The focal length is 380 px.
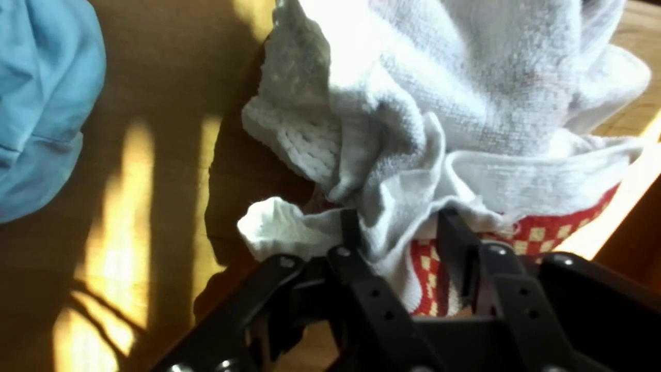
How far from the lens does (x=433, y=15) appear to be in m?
0.15

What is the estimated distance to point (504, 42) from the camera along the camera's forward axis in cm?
14.8

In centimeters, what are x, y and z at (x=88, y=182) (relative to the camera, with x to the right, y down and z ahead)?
(-15.8, -0.4, 24.4)

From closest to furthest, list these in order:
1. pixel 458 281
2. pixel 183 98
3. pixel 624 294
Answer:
1. pixel 624 294
2. pixel 458 281
3. pixel 183 98

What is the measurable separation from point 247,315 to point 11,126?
0.12 meters

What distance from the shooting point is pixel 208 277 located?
0.28m

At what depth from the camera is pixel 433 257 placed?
0.563 feet

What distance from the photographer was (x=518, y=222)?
0.546 ft

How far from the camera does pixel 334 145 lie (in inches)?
6.60

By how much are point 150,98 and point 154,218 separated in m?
0.08

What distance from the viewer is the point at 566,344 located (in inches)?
3.01

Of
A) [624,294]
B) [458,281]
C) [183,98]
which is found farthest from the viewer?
[183,98]

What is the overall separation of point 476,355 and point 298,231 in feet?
0.30

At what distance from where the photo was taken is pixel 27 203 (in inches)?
6.45

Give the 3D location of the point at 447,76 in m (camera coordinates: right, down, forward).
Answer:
(0.047, -0.045, 0.154)

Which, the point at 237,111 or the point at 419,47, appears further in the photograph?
the point at 237,111

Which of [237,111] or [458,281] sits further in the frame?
[237,111]

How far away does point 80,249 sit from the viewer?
261 millimetres

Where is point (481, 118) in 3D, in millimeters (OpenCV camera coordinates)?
(60, -28, 154)

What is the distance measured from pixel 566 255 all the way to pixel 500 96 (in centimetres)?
6.7

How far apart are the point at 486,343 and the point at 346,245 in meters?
0.06

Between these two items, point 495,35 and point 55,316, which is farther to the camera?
point 55,316

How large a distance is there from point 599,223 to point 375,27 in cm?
23.8
